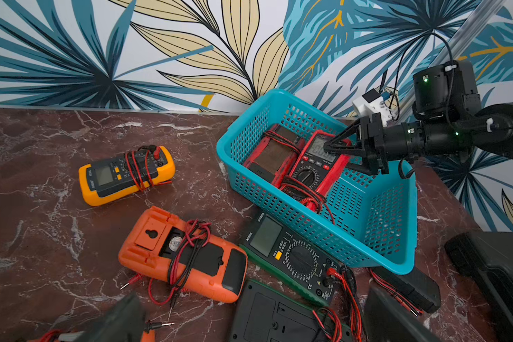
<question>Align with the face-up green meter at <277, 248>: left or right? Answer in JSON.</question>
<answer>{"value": "right"}</answer>
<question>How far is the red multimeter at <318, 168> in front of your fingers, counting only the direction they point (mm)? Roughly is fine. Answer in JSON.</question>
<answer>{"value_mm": 355}</answer>
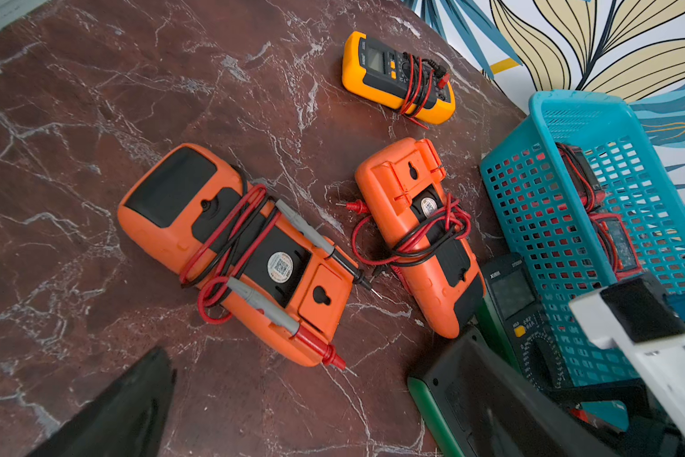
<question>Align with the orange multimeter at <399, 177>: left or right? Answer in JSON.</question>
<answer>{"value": "right"}</answer>
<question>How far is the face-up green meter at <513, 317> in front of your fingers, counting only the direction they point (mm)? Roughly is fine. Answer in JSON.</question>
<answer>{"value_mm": 161}</answer>
